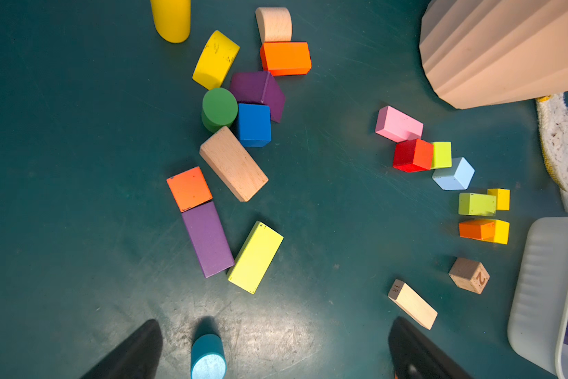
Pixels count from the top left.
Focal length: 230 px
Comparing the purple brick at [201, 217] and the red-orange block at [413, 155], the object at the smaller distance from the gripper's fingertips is the purple brick.
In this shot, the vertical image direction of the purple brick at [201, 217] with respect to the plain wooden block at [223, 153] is down.
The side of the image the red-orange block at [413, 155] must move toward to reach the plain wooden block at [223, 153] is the left.
